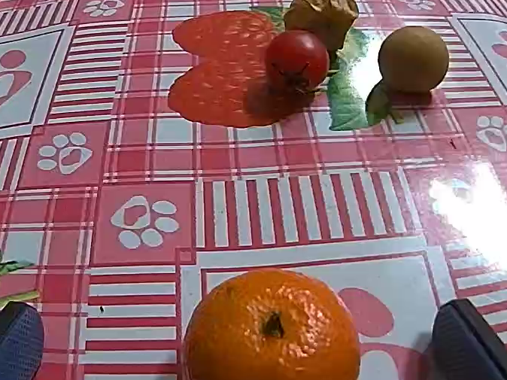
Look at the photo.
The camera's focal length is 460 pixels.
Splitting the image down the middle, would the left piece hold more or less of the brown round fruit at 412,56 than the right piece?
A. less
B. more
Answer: A
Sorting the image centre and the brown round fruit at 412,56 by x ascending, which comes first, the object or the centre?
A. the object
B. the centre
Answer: B
